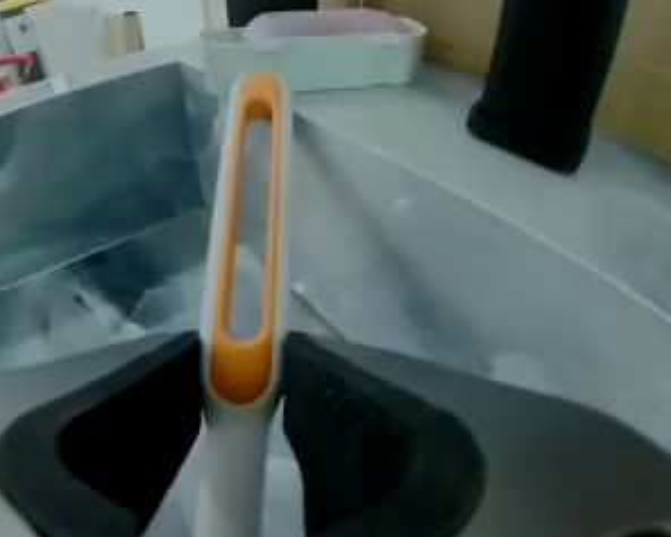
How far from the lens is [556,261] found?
101mm

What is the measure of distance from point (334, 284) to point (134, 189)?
0.540 feet

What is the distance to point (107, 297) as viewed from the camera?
0.685 ft

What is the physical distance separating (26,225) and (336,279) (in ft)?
0.686

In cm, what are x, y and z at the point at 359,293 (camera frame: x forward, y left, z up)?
(17.5, -1.2, -1.2)

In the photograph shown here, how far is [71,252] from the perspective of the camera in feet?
0.699

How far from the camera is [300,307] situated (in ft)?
0.739

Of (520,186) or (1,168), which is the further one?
(1,168)

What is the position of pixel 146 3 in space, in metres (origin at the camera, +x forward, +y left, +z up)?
(0.469, 0.361, 0.514)

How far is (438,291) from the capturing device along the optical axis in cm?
13.7

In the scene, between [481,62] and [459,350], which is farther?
[481,62]

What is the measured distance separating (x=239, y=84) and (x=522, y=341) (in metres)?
0.141

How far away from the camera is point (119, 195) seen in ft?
0.706

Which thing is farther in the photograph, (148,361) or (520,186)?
(520,186)

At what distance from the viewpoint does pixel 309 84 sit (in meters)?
0.146

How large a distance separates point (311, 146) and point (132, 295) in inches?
6.54

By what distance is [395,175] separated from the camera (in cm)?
12.4

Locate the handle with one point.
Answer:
[245, 198]
